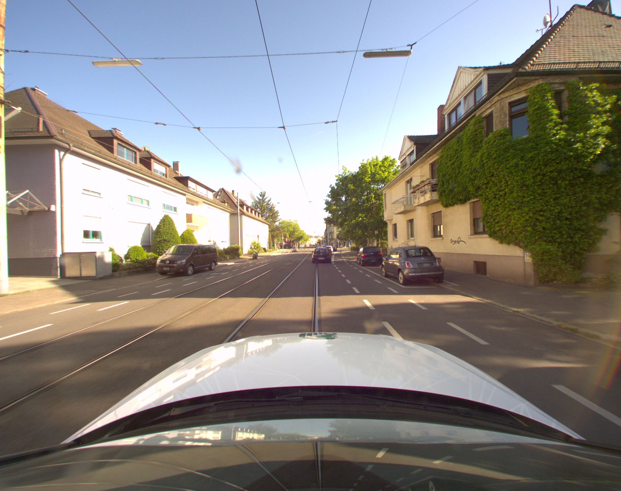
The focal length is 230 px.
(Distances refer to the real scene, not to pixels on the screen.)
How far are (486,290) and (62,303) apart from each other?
557 inches

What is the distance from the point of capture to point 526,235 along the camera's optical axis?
7825 millimetres

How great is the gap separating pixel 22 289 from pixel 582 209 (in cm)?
2118

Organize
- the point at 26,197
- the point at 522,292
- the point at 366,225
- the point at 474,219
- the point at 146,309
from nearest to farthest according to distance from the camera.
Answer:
the point at 146,309, the point at 522,292, the point at 474,219, the point at 26,197, the point at 366,225

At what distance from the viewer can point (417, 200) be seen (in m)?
14.4

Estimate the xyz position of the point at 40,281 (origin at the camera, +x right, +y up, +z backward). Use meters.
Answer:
(-13.36, -1.78, -11.33)

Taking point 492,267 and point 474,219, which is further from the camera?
point 474,219

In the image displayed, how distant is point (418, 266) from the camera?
8.41 meters

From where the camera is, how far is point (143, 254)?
50.7 feet

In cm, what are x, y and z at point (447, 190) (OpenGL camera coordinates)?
(653, 261, -1143)

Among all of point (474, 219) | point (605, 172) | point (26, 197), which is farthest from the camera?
point (26, 197)

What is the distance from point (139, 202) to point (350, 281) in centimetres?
1753

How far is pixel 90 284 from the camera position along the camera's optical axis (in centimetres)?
1092

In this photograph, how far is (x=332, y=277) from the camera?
11.2m

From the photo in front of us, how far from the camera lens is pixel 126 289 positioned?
10339 mm

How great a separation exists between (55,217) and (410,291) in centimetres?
1722

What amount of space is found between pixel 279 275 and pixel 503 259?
9.77 meters

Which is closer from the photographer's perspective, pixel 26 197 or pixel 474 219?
pixel 474 219

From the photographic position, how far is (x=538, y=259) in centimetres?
760

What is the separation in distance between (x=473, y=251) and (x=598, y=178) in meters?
4.41

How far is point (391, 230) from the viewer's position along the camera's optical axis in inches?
878

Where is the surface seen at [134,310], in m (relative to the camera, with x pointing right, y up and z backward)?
(-4.65, -1.67, -5.97)

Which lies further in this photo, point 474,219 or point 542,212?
point 474,219
